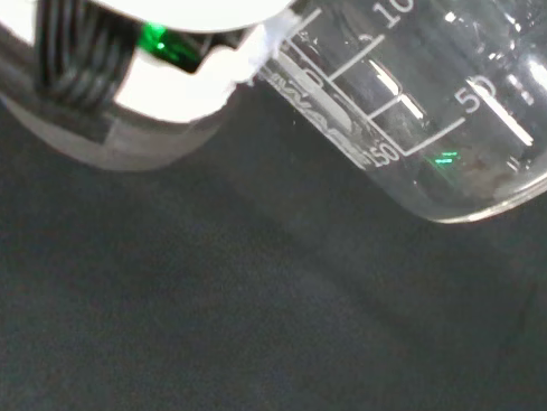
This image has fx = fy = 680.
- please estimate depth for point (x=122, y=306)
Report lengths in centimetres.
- It's roughly 26.0 centimetres from the lens.
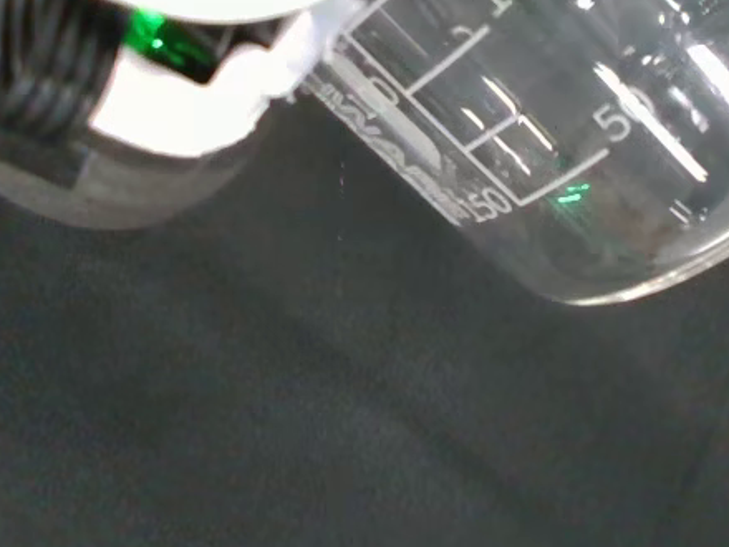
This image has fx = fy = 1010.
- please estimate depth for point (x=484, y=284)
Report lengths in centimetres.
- It's roughly 30.6 centimetres from the lens.
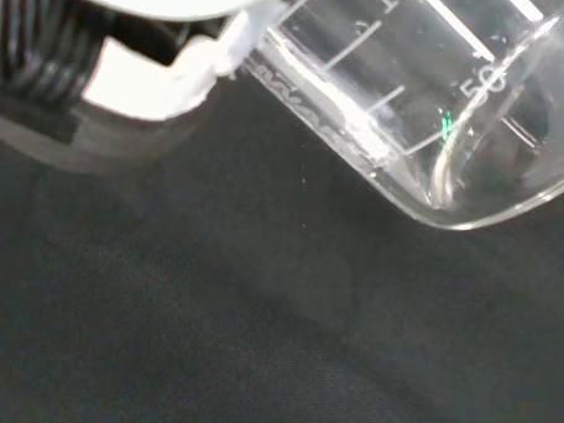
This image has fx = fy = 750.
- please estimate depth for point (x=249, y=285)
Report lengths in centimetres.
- It's roughly 25.1 centimetres from the lens.
